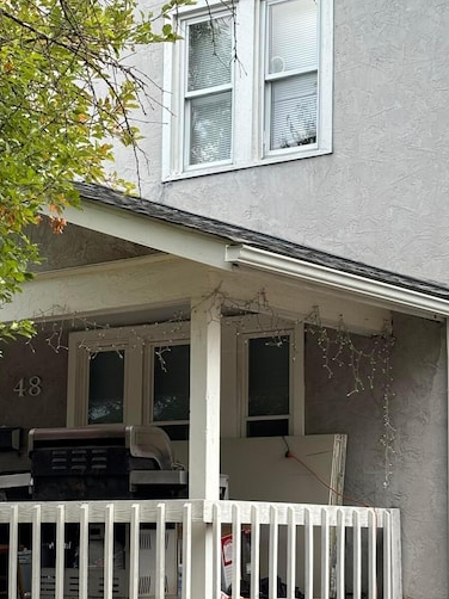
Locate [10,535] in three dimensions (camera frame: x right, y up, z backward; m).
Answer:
(-1.48, -1.63, -9.11)

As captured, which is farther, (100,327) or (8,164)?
(100,327)

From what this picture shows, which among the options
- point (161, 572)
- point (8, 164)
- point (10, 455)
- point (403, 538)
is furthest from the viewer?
point (10, 455)

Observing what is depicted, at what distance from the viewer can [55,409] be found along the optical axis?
40.0 ft

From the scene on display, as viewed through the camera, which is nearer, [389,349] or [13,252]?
[13,252]

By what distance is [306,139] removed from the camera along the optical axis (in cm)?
1155

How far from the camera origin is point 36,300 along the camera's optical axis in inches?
385

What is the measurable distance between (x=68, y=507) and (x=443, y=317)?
3.19 meters

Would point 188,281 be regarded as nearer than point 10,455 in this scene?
Yes

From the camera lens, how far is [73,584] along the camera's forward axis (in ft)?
31.1

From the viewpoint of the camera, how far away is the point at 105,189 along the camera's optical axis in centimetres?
984

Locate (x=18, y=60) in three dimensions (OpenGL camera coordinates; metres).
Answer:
(-1.05, 1.22, -6.82)

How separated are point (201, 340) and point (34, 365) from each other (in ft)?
13.2

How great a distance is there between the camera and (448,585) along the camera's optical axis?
9774 mm

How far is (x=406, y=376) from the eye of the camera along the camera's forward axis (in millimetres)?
10212

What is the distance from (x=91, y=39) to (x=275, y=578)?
375 centimetres

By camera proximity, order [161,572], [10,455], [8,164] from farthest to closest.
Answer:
[10,455] → [161,572] → [8,164]

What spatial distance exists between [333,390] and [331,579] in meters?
1.47

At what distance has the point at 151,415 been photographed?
11536 mm

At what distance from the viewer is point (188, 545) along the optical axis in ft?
27.1

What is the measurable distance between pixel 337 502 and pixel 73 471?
6.89ft

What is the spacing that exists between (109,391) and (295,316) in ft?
9.35

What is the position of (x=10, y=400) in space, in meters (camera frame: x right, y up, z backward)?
(-2.03, -0.95, -12.50)
